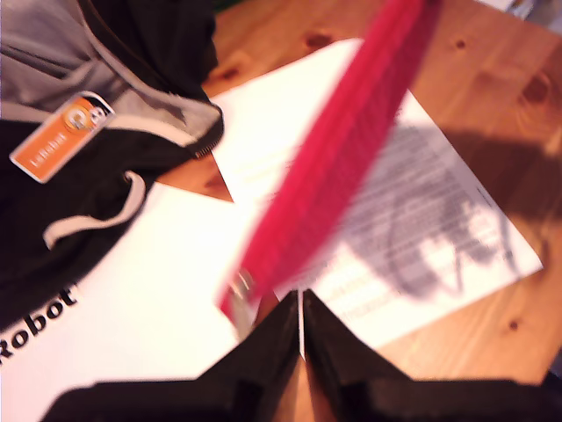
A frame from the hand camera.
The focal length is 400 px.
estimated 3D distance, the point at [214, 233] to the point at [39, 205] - 17.2 centimeters
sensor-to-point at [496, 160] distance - 37.0 centimeters
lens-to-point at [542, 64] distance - 41.3 centimeters
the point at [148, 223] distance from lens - 37.4 centimeters
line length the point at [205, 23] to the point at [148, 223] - 20.2 centimeters
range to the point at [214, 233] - 36.3 centimeters
